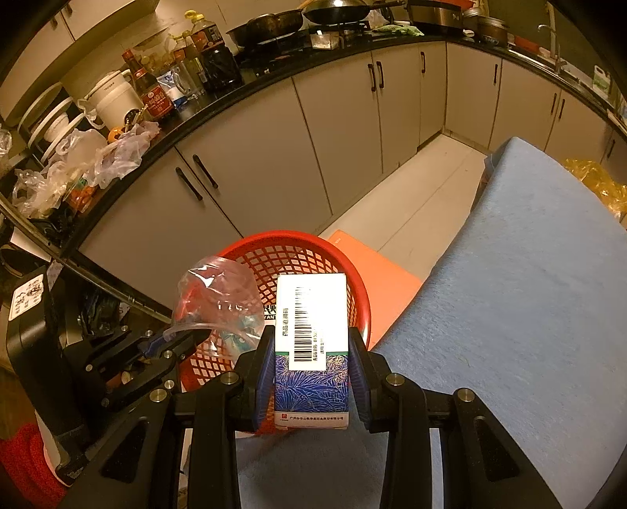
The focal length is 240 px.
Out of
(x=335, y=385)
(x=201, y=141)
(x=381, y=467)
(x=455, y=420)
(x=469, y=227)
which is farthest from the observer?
(x=201, y=141)

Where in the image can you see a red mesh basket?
[313,255]

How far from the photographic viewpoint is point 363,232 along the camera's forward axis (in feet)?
3.64

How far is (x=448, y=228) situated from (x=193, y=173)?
108.5cm

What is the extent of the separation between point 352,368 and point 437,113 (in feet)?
5.53

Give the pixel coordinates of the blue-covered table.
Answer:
[529,274]

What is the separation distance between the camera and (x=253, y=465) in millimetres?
154

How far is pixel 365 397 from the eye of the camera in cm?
7.3

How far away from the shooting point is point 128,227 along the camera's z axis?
0.51 meters

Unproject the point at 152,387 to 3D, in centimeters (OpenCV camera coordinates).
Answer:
(-10.3, 7.8, 12.0)

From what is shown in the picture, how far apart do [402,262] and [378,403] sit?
100.4 centimetres

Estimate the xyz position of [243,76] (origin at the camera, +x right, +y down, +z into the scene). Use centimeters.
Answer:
(-19.2, -57.8, 52.7)

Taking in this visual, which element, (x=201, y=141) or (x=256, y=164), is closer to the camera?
(x=201, y=141)

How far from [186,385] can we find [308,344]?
0.17m

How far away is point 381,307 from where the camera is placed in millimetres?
377

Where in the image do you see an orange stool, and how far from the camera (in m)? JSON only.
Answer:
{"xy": [376, 270], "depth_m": 0.409}

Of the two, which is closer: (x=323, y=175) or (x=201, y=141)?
(x=201, y=141)

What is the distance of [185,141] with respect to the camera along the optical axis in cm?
48.9

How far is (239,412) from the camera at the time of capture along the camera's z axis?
6.5 cm

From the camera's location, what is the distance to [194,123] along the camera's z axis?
0.47 m
